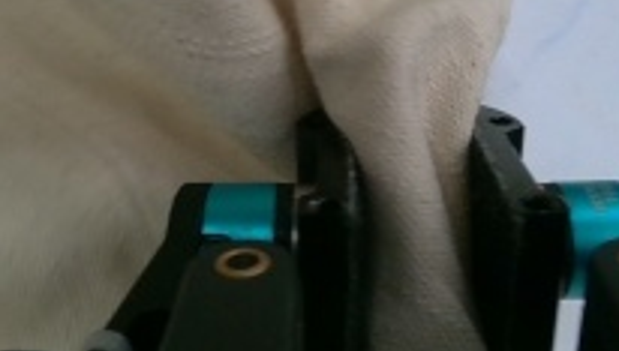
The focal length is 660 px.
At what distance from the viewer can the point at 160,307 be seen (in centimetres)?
7.1

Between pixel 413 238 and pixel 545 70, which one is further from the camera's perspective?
pixel 545 70

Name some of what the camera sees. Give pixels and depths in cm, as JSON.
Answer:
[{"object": "cream bag", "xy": [4, 1], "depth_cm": 9.3}]

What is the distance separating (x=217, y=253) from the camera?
7.2 centimetres

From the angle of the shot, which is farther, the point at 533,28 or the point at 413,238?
the point at 533,28

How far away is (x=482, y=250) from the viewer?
0.086 m

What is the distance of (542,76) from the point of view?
0.149 metres

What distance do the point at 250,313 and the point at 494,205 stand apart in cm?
3.6

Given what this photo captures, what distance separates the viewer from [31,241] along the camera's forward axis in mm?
89

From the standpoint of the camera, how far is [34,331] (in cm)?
9.1

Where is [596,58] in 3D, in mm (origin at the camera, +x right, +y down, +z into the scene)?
(69, -28, 154)

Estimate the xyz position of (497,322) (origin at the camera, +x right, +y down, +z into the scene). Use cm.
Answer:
(2.3, 1.8, 8.2)

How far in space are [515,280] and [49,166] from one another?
0.063 metres

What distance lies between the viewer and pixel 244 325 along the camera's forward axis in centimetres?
6.2

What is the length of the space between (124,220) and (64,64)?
0.080ft

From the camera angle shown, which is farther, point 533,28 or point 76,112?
point 533,28

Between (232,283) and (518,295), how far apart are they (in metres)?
0.034

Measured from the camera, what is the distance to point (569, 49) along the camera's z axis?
0.499 feet
